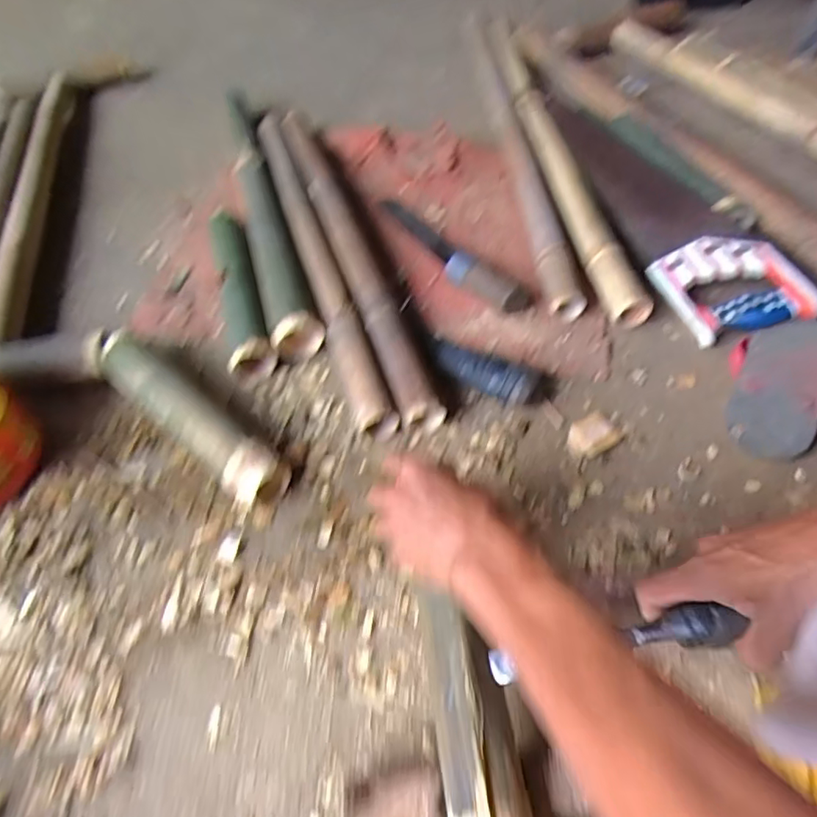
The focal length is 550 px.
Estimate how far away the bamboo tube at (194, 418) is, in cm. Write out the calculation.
Edges: (109, 333), (281, 493)
Physical size ≈ 24.8 cm
Apparent size = √((281 − 109)² + (493 − 333)²) = 235 px
Distance = focal length × physical size / apparent size = 550 × 24.8 / 235 = 58.0 cm
